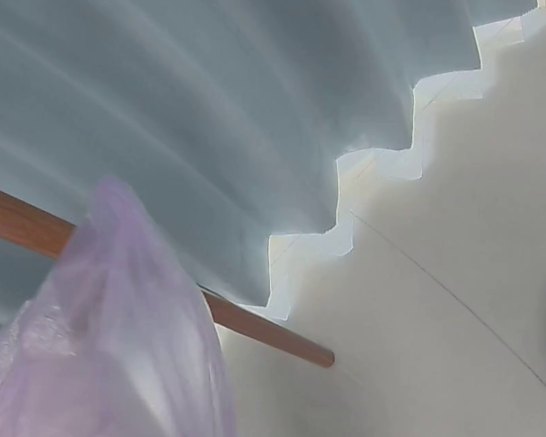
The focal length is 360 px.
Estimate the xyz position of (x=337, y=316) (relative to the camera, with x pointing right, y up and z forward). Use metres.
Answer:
(0.106, -0.152, 0.555)

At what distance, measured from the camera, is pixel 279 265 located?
2.224ft

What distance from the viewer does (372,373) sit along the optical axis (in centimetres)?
47.2

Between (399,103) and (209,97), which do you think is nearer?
(209,97)

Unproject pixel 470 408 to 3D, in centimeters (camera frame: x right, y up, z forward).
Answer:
(25.8, -22.0, 37.8)

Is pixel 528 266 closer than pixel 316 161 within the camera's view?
Yes

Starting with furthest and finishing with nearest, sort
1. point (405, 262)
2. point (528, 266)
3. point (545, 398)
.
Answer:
point (405, 262)
point (528, 266)
point (545, 398)

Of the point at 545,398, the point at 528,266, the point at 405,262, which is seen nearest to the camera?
the point at 545,398

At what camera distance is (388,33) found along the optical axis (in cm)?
58.3

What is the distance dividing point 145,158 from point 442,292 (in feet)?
1.47

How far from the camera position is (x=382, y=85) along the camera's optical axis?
0.53 metres

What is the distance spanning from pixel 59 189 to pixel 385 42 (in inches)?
20.46

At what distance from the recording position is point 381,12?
0.56 metres

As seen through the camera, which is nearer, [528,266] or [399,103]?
[528,266]

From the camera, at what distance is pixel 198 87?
1.289 ft

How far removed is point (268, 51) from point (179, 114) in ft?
0.57

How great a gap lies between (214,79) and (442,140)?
1.404 ft

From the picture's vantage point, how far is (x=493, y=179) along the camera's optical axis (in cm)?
53.6

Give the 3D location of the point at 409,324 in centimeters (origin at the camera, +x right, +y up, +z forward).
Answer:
(19.9, -14.3, 48.5)

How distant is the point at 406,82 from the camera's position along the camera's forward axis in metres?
0.64

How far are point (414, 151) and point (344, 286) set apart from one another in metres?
0.28

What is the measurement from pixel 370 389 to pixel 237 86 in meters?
0.43

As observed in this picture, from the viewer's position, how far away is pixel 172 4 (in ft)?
1.20
